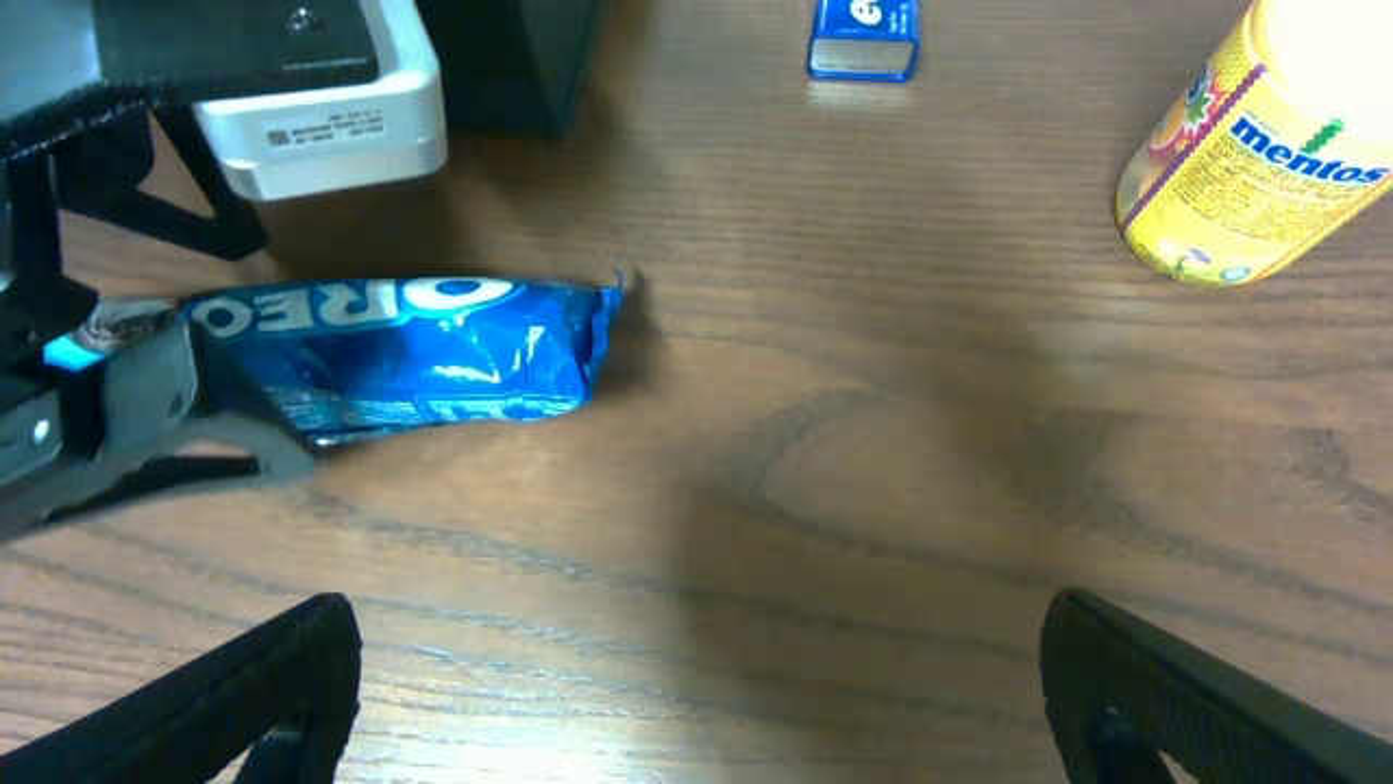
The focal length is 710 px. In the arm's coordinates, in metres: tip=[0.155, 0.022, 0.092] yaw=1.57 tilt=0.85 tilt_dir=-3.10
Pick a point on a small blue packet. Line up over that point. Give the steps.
Small blue packet: at (863, 46)
Going straight down, the gripper lands at: (710, 677)
Offset right in the image ~ 0.057 m
Offset up in the image ~ 0.208 m
Image right, in the arm's axes = (cos(yaw), sin(yaw)) = (cos(1.57), sin(1.57)) = (0.001, 1.000)
Image up, in the arm's axes = (-sin(yaw), cos(yaw)) = (-1.000, 0.001)
Move = offset right * image right + offset up * image up = 0.057 * (0.001, 1.000) + 0.208 * (-1.000, 0.001) = (-0.208, 0.057) m
Goal = tip + move = (0.155, 0.022) + (-0.208, 0.057) = (-0.053, 0.079) m
Distance to move = sqrt((-0.208)**2 + 0.057**2) = 0.216 m
Lined up before the move (within 0.02 m)? 0.216 >= 0.02, so no
